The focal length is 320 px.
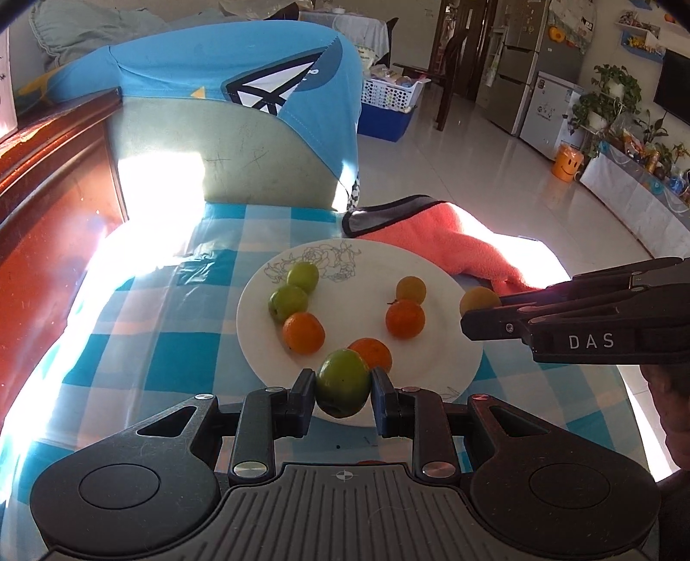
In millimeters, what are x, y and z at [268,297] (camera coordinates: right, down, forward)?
(-66, -1, 269)

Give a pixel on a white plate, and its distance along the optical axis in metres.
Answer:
[367, 302], 0.289 metres

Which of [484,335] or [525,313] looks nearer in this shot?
[525,313]

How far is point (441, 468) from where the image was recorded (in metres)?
0.061

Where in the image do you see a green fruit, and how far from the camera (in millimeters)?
(343,382), 134 millimeters

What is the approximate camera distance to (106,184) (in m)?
0.299

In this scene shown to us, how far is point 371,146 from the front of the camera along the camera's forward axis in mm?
1554

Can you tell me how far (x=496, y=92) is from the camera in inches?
101.89

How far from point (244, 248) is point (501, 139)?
279.3 centimetres

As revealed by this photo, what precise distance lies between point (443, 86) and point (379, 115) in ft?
2.557

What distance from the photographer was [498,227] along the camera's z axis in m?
1.172

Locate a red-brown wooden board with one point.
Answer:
(51, 181)

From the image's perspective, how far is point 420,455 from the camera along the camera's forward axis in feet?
0.220

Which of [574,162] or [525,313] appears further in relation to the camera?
[574,162]

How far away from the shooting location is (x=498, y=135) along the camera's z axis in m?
2.402

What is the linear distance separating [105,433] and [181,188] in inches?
12.25

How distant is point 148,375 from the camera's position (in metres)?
0.209

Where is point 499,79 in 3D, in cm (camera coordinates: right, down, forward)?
(158.7, -225.5, 247.6)

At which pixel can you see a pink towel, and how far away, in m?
[466, 255], 0.326 m

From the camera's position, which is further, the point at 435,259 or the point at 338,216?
the point at 338,216

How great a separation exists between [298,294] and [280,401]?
15.1cm
